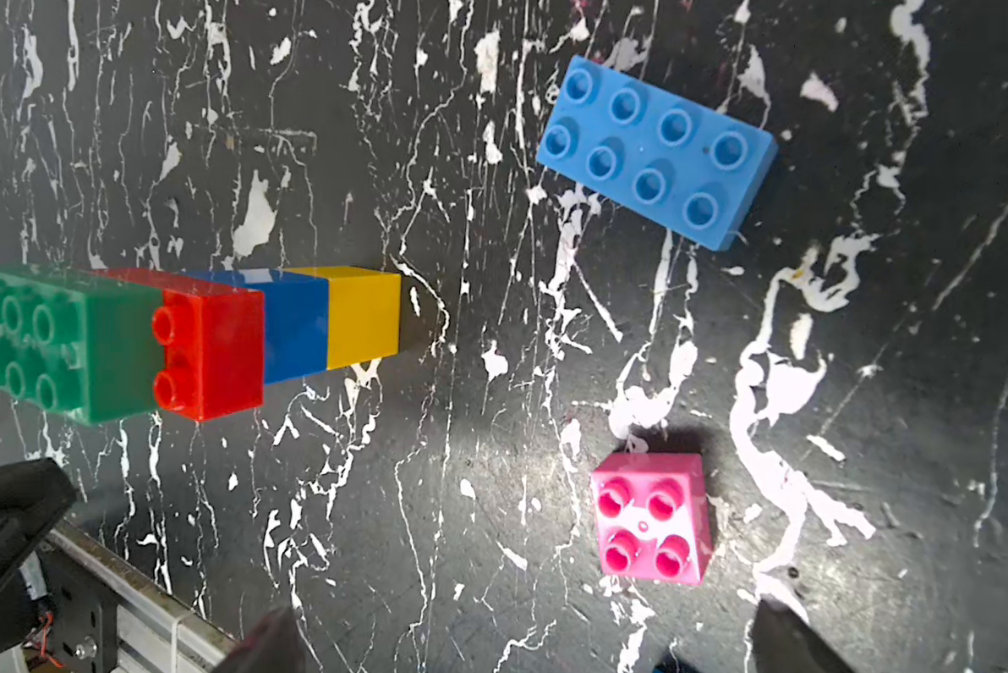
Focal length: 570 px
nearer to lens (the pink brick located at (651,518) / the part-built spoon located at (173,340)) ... the part-built spoon
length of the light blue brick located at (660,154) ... 7 cm
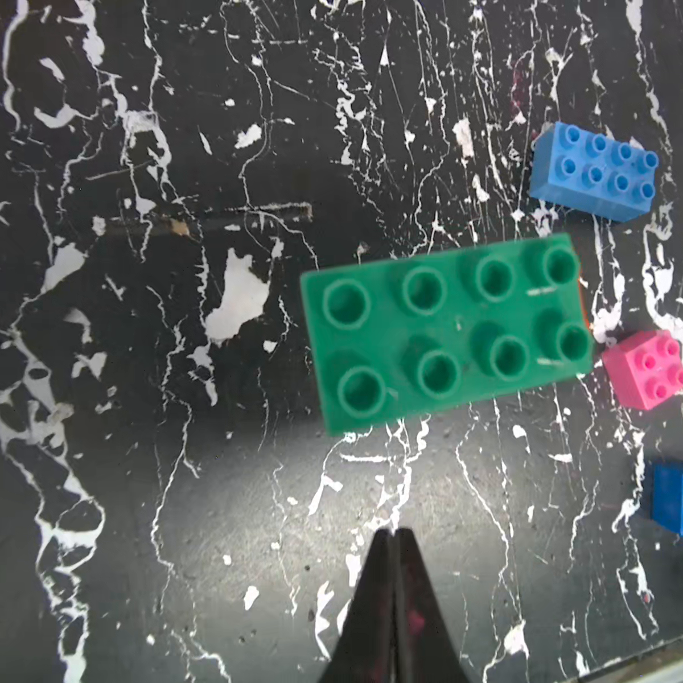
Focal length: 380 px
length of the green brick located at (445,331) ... 6 cm
